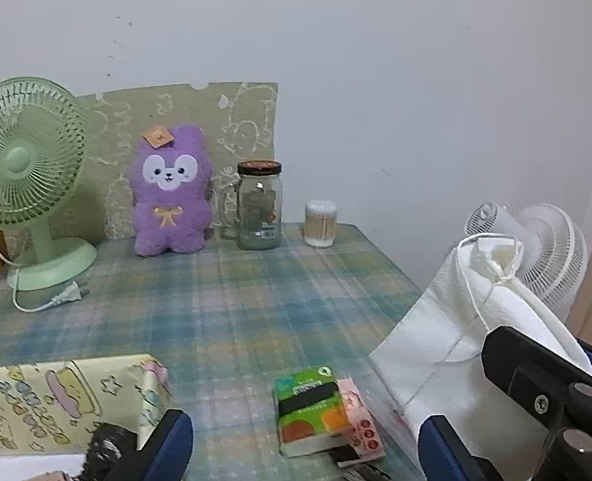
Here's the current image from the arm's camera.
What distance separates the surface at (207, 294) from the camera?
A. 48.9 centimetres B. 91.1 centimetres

A. 48.9 centimetres

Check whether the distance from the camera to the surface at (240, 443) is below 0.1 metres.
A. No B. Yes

A. No

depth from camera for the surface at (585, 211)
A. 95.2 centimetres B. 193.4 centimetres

A. 95.2 centimetres

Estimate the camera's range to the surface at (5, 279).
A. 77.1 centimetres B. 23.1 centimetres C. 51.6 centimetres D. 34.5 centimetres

C. 51.6 centimetres

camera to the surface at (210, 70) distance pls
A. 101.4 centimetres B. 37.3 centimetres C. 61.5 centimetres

C. 61.5 centimetres

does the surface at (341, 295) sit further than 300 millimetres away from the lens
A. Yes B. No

A. Yes

